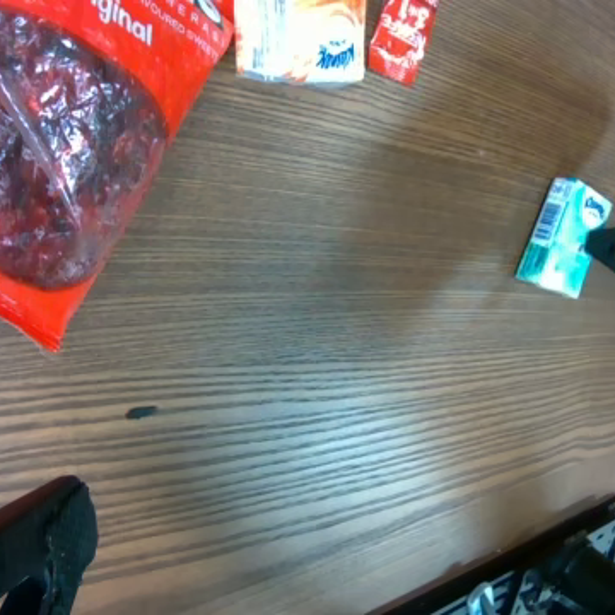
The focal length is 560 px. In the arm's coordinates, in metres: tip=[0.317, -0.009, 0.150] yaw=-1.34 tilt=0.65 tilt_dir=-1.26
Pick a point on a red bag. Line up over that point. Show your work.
Red bag: at (7, 103)
Spot straight below the gripper: (114, 258)
Error right in the image ≈ -0.029 m
Error up in the image ≈ 0.061 m
Image right, in the arm's axes = (cos(yaw), sin(yaw)) = (cos(-1.34), sin(-1.34)) = (0.229, -0.973)
Image up, in the arm's axes = (-sin(yaw), cos(yaw)) = (0.973, 0.229)
Move = error right × image right + error up × image up = -0.029 × (0.229, -0.973) + 0.061 × (0.973, 0.229) = (0.053, 0.042) m
New position = tip + move = (0.317, -0.009) + (0.053, 0.042) = (0.370, 0.033) m
Length of the move = √(0.053² + 0.042²) = 0.068 m
Lined up before the move (within 0.02 m)? 0.068 ≥ 0.02, so no
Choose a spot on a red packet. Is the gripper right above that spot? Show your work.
Red packet: at (402, 35)
Spot straight below the gripper: (114, 258)
Error right in the image ≈ 0.141 m
Error up in the image ≈ 0.085 m
Image right, in the arm's axes = (cos(yaw), sin(yaw)) = (cos(-1.34), sin(-1.34)) = (0.229, -0.973)
Image up, in the arm's axes = (-sin(yaw), cos(yaw)) = (0.973, 0.229)
Move = error right × image right + error up × image up = 0.141 × (0.229, -0.973) + 0.085 × (0.973, 0.229) = (0.115, -0.118) m
New position = tip + move = (0.317, -0.009) + (0.115, -0.118) = (0.432, -0.127) m
Length of the move = √(0.115² + (-0.118)²) = 0.165 m
Lined up (within 0.02 m)? 0.165 ≥ 0.02, so no
